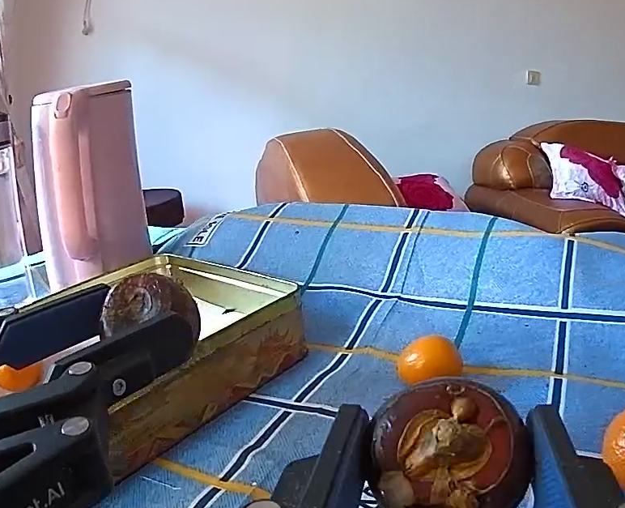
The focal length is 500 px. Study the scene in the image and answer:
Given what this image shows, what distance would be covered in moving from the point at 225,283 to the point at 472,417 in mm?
348

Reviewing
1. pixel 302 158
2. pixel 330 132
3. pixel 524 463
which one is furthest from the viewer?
pixel 330 132

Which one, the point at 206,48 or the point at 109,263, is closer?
the point at 109,263

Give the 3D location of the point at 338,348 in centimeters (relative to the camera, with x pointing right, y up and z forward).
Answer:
(1.8, -7.1, 37.0)

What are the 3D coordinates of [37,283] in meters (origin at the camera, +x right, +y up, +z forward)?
(-0.344, -0.029, 0.546)

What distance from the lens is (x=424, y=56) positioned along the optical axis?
8.357 feet

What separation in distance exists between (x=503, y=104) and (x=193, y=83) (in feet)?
5.707

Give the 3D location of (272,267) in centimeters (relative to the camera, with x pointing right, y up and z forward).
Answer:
(-4.0, -1.3, 49.3)

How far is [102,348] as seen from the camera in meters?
0.136

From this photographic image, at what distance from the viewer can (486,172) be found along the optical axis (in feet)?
8.392

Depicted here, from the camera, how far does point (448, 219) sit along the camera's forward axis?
0.463m

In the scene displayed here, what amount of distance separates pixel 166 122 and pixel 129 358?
8.317 feet

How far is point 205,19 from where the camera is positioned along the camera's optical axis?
7.666 ft

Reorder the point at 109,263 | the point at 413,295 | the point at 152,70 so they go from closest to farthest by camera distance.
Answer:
the point at 413,295 < the point at 109,263 < the point at 152,70

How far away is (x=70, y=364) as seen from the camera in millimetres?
128

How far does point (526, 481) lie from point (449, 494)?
0.019 m

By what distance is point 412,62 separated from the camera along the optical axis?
100.32 inches

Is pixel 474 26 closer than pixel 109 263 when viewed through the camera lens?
No

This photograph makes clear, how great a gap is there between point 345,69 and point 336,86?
103mm

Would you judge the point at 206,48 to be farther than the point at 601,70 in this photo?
No

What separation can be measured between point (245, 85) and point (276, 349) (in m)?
2.349

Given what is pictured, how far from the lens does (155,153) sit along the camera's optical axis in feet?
8.208

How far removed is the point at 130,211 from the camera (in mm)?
539
